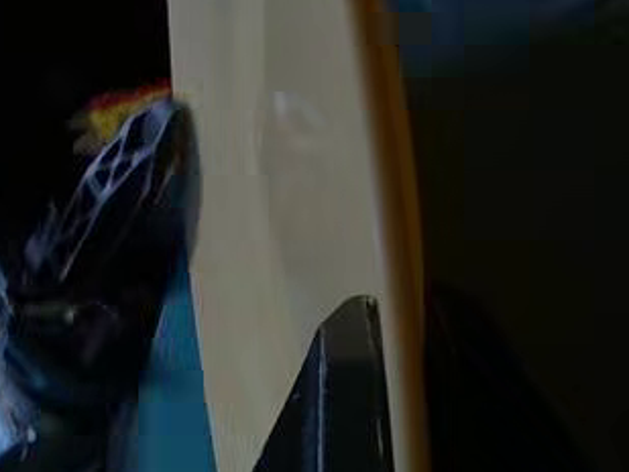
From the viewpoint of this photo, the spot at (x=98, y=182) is twenty-six centimetres away.
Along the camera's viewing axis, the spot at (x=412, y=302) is seven centimetres out.
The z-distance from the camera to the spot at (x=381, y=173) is seven centimetres.
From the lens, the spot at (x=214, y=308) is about twenty-three centimetres away.
